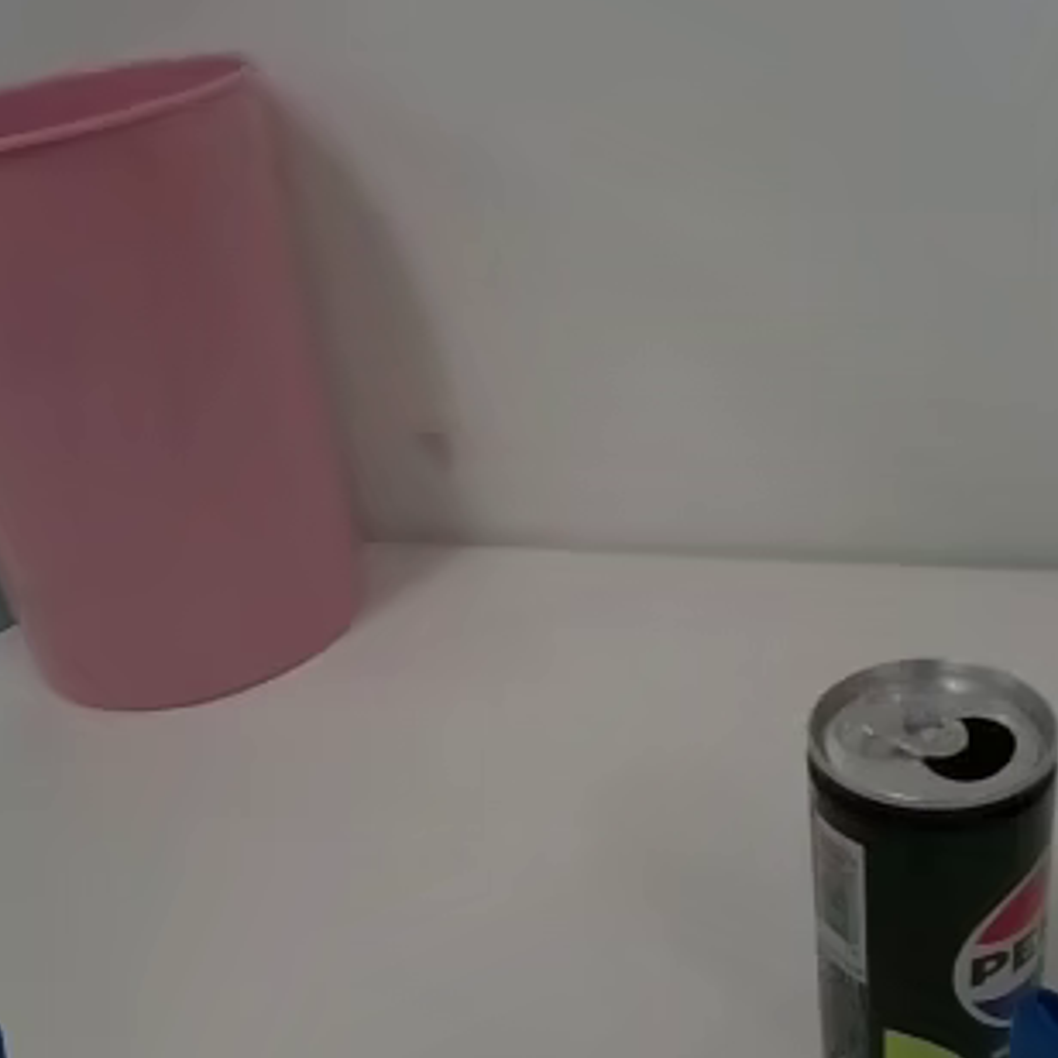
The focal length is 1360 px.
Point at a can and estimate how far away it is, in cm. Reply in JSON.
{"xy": [929, 894], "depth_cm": 28.1}
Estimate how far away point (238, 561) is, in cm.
52.2
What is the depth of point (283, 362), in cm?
51.8
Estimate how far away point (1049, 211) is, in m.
0.463
